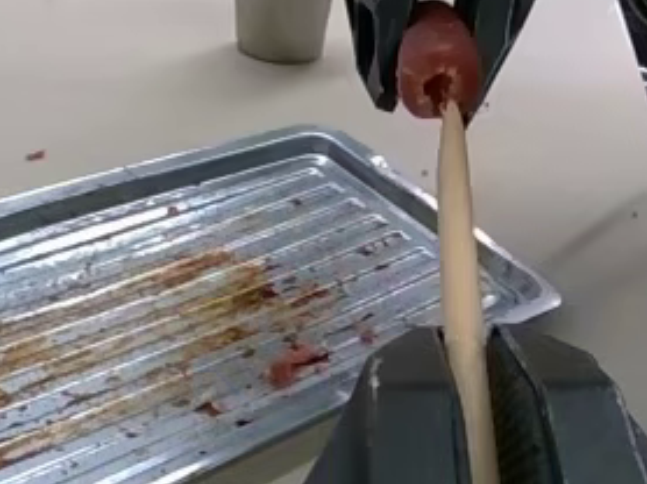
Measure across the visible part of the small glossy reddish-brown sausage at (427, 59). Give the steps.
Physical size ≈ 1.6 cm
Edges: (399, 59), (478, 59)
Size in the image = 478 − 399 = 79 px
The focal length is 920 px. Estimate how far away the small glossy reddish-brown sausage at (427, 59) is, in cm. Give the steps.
Distance from the camera = focal length × physical size ÷ size in the image = 920 × 1.6 ÷ 79 = 18.6 cm
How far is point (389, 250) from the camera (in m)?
0.343
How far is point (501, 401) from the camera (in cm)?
8.5
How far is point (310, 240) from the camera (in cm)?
34.0
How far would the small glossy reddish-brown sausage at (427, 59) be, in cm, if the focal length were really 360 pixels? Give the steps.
Distance from the camera = focal length × physical size ÷ size in the image = 360 × 1.6 ÷ 79 = 7.3 cm
